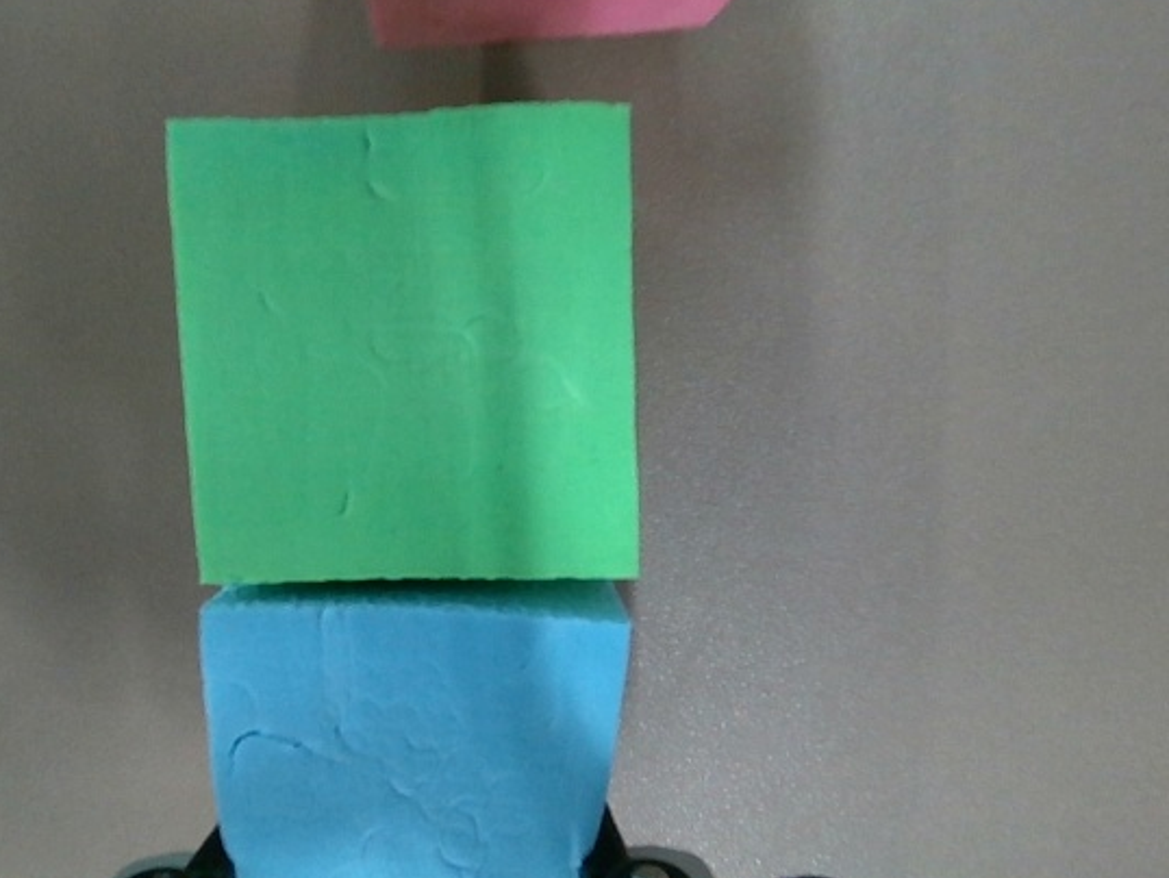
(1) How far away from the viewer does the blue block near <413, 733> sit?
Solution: Roughly 11.1 centimetres from the viewpoint.
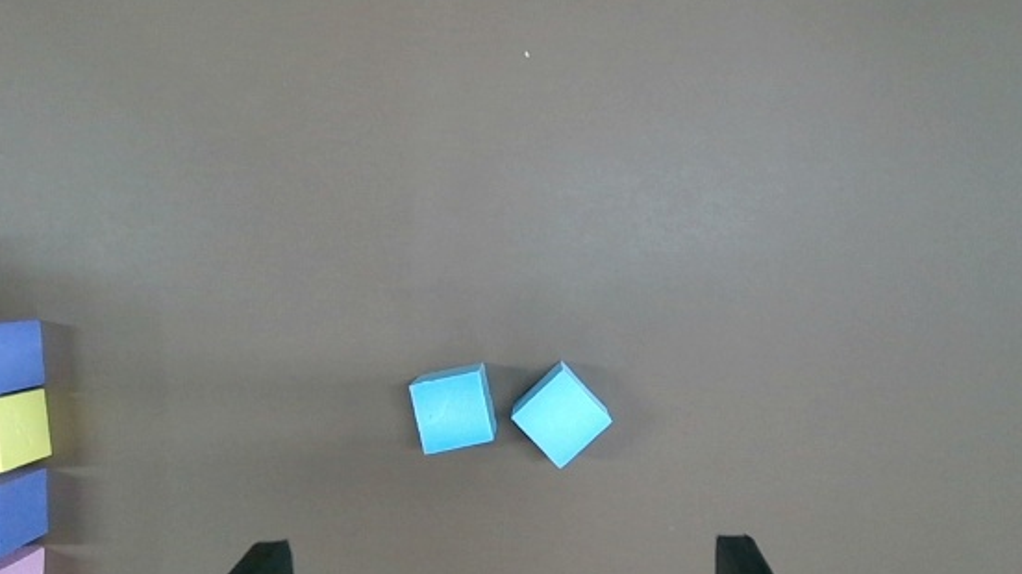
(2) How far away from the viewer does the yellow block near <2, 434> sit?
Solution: Roughly 59.9 centimetres from the viewpoint.
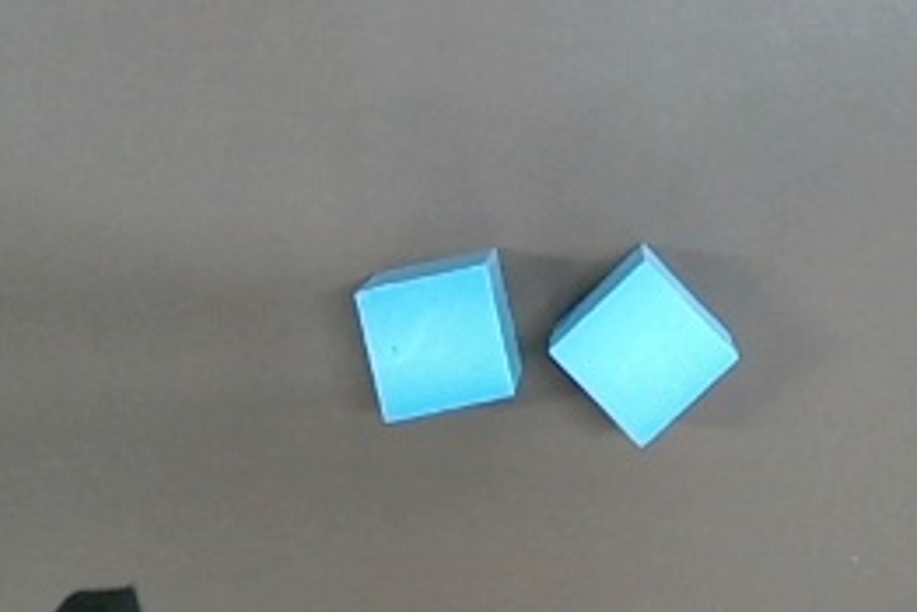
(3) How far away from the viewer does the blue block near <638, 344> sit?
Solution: Roughly 60.3 centimetres from the viewpoint.
